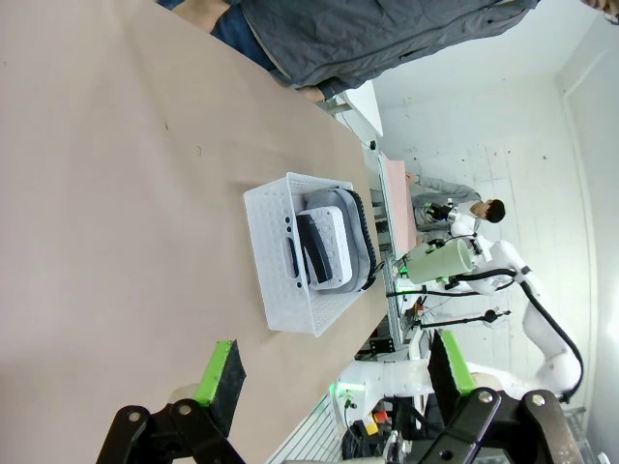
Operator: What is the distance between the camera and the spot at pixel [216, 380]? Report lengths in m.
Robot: Looks like 0.111 m.
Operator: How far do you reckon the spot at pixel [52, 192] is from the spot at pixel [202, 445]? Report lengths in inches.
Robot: Around 9.3 in.
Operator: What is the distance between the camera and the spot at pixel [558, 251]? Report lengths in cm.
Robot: Maybe 290.9 cm.
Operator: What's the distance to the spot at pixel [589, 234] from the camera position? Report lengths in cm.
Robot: About 272.3 cm from the camera.
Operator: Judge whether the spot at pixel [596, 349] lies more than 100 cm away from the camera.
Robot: yep
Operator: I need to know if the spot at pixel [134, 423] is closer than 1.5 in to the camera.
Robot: nope
